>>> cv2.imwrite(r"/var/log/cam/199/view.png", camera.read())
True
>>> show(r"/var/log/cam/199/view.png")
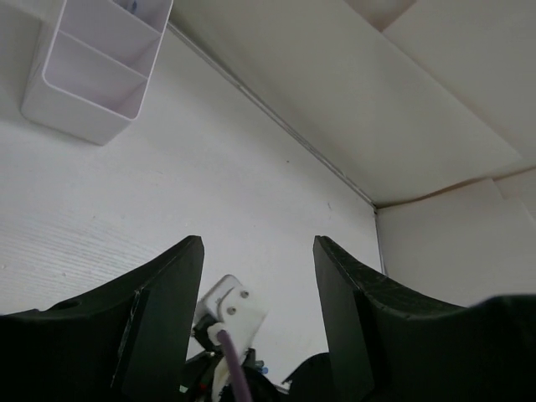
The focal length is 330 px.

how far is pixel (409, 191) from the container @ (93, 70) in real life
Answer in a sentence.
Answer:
The container @ (93, 70) and pixel (409, 191) are 91.1 cm apart.
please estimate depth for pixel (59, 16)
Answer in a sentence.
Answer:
The image puts pixel (59, 16) at a depth of 29.4 cm.
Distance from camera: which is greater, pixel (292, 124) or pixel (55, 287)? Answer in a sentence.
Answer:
Given pixel (292, 124) and pixel (55, 287), the farther one from the lens is pixel (292, 124).
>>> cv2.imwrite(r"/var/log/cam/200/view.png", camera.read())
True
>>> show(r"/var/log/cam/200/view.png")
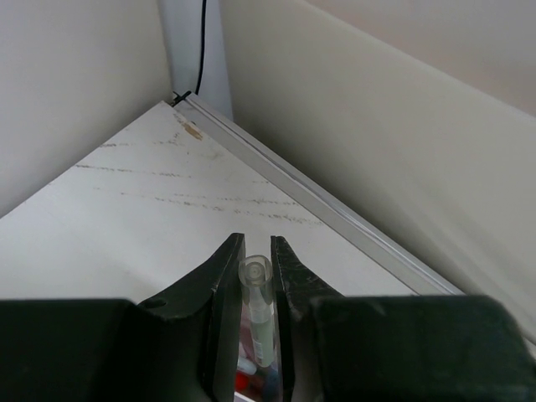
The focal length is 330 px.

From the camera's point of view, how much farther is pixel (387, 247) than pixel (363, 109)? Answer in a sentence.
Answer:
Compared with pixel (363, 109), pixel (387, 247) is farther from the lens by 7.0 cm.
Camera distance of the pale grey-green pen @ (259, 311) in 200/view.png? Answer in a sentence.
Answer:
Seen from the camera, the pale grey-green pen @ (259, 311) in 200/view.png lies at a depth of 12.8 cm.
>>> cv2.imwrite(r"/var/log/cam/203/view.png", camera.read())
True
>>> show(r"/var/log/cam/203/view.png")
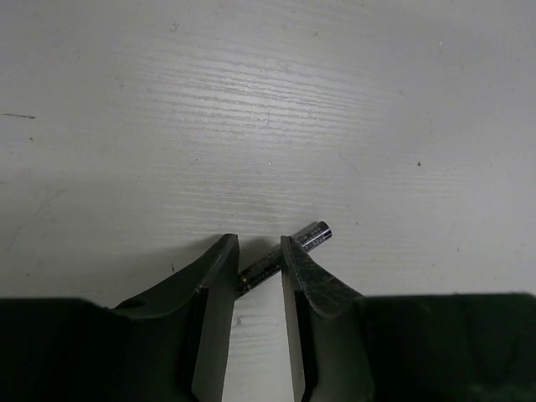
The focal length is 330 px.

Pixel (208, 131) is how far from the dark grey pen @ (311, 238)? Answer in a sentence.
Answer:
The dark grey pen @ (311, 238) and pixel (208, 131) sit about 7.1 cm from each other.
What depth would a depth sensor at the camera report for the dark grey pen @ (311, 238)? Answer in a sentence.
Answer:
In this image, the depth of the dark grey pen @ (311, 238) is roughly 16.1 cm.
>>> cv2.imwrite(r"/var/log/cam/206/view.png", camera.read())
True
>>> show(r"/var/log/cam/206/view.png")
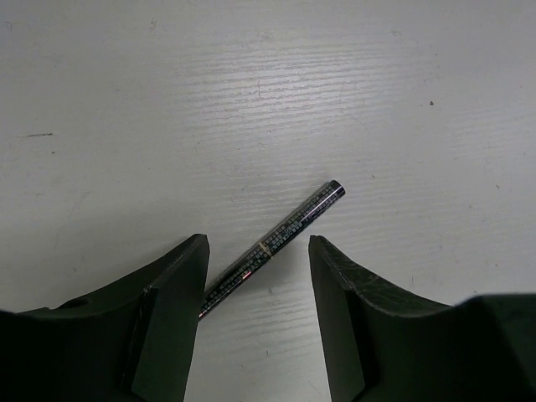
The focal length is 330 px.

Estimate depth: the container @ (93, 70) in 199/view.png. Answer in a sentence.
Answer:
The range from the camera to the container @ (93, 70) in 199/view.png is 34.9 cm.
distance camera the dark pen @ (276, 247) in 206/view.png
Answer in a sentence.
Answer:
The distance between the camera and the dark pen @ (276, 247) in 206/view.png comes out to 16.0 cm.
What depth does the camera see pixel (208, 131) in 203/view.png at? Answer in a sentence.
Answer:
The distance between the camera and pixel (208, 131) in 203/view.png comes out to 14.2 cm.
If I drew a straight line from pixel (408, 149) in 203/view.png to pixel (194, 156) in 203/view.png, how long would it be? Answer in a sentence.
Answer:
A string stretched from pixel (408, 149) in 203/view.png to pixel (194, 156) in 203/view.png would measure 11.8 cm.
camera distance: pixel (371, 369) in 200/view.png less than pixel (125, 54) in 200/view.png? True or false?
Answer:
True.
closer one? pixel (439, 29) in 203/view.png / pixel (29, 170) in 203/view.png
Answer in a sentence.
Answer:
Weighing pixel (439, 29) in 203/view.png against pixel (29, 170) in 203/view.png for camera distance, the nearer is pixel (29, 170) in 203/view.png.
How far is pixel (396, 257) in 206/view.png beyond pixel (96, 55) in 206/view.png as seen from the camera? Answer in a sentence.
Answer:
The extra depth of pixel (396, 257) in 206/view.png over pixel (96, 55) in 206/view.png is 4.1 cm.
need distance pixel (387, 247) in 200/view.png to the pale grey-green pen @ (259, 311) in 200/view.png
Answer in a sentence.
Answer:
The estimated distance from the pale grey-green pen @ (259, 311) in 200/view.png to pixel (387, 247) in 200/view.png is 30.5 cm.
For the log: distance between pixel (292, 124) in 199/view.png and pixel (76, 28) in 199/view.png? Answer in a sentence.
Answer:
The distance separating pixel (292, 124) in 199/view.png and pixel (76, 28) in 199/view.png is roughly 51.6 cm.
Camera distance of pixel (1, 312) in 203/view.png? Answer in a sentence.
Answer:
The scene depth at pixel (1, 312) in 203/view.png is 3.3 cm.
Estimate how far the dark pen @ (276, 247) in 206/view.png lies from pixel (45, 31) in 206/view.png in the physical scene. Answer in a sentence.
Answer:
A straight line from pixel (45, 31) in 206/view.png to the dark pen @ (276, 247) in 206/view.png would be 13.5 cm long.
